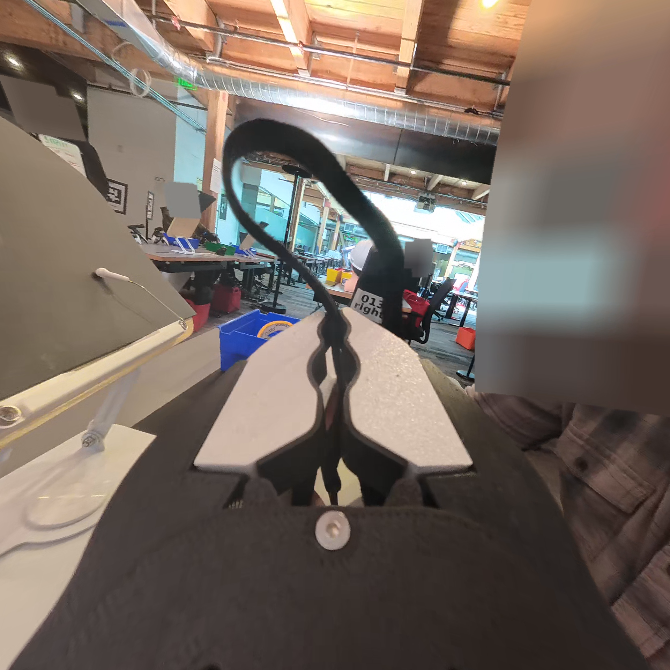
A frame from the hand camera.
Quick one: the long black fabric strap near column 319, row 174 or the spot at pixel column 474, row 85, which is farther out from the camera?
The spot at pixel column 474, row 85.
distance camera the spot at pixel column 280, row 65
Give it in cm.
368.0 cm.
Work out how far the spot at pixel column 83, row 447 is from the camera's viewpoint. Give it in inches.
13.5 in.
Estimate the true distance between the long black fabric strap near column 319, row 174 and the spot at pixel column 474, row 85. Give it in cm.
474.3 cm.
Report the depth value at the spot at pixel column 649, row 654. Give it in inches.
8.7 in.
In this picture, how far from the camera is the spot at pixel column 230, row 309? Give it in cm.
357.8 cm.
